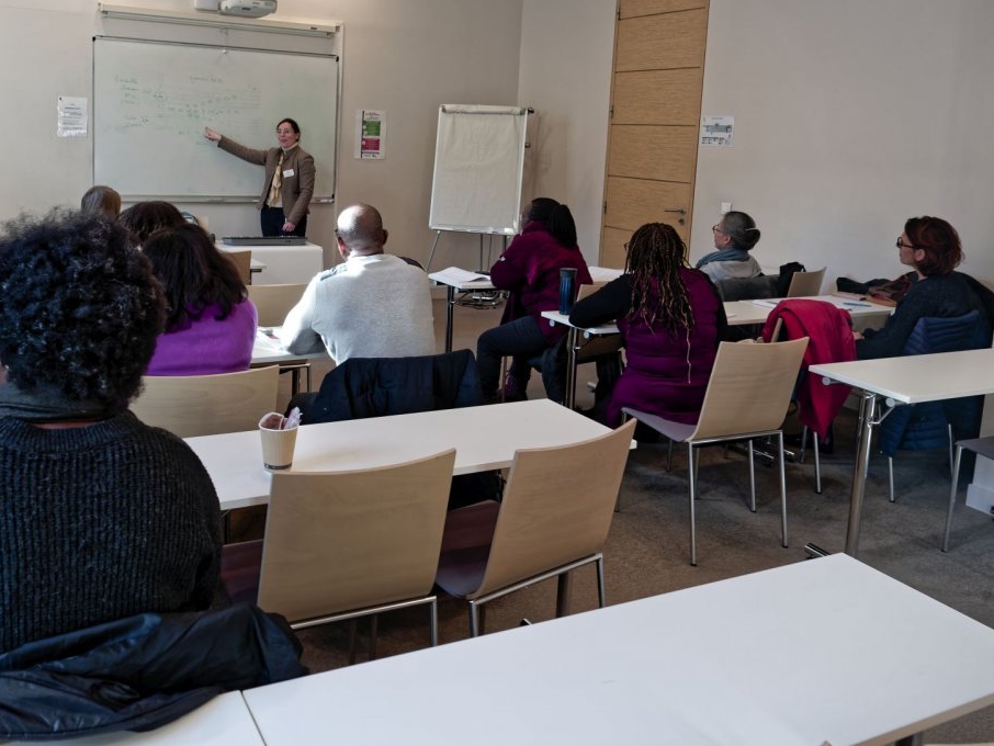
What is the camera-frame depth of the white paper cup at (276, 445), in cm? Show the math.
Edge pixels: (279, 413), (279, 471)
Real size across the line of sight ≈ 13.0 cm
Size in pixels = 471 - 413 = 58 px
Focal length ≈ 870 px
Depth = focal length * real size / size in pixels = 870 * 13.0 / 58 = 195.0 cm
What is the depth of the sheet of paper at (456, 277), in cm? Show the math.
Edge pixels: (429, 276), (491, 284)
Real size across the line of sight ≈ 34.0 cm
Size in pixels = sqrt((491 - 429)^2 + (284 - 276)^2) = 63 px
Depth = focal length * real size / size in pixels = 870 * 34.0 / 63 = 469.5 cm
